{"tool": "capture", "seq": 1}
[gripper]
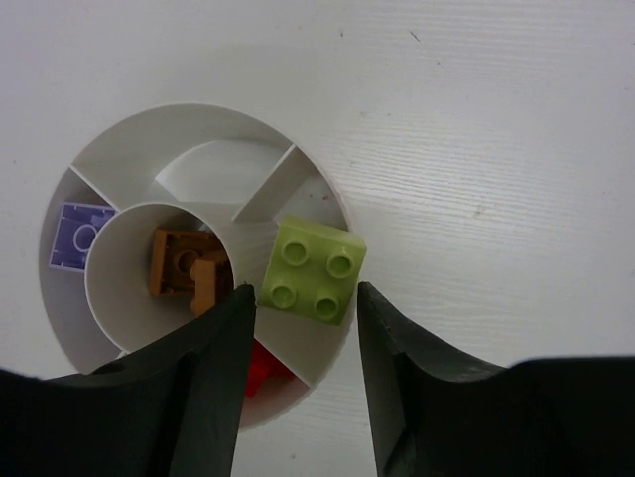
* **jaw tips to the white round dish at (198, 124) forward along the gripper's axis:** 8.4 cm
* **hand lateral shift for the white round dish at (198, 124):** 5.3 cm left
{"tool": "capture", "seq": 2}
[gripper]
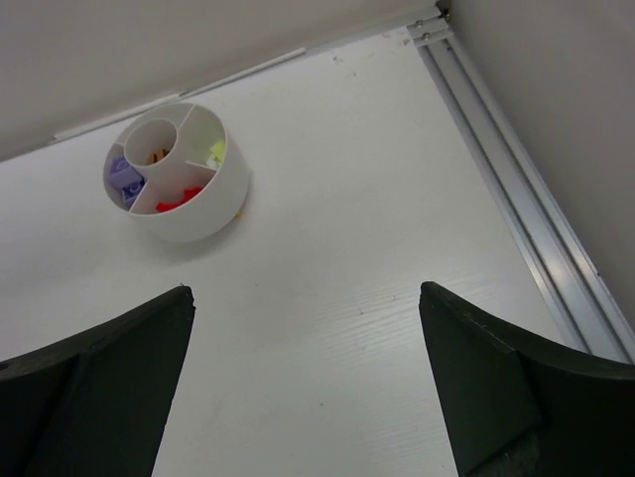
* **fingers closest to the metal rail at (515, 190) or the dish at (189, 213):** The dish
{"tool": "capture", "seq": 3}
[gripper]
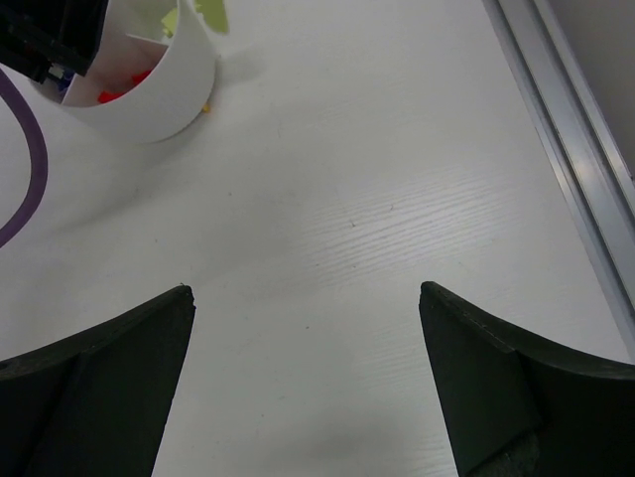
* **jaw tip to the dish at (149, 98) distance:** 25.8 cm
